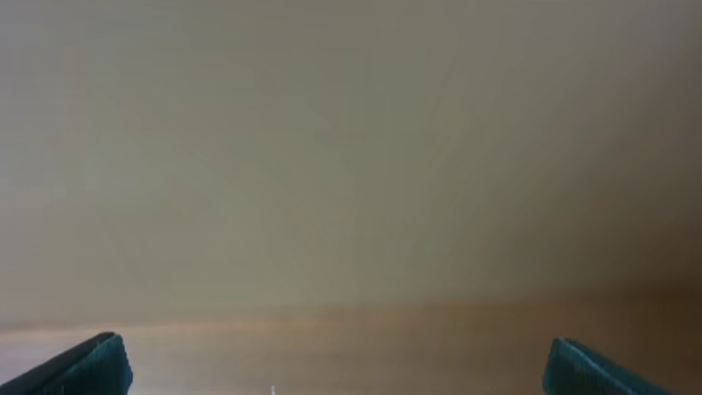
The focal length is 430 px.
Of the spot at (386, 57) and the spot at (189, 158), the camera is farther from the spot at (189, 158).
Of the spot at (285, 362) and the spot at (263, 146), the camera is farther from the spot at (285, 362).
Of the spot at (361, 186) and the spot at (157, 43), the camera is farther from the spot at (361, 186).
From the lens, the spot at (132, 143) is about 0.366 m away.
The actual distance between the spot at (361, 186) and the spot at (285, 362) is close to 0.251 m.
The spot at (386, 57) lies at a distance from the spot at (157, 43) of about 0.167 m.
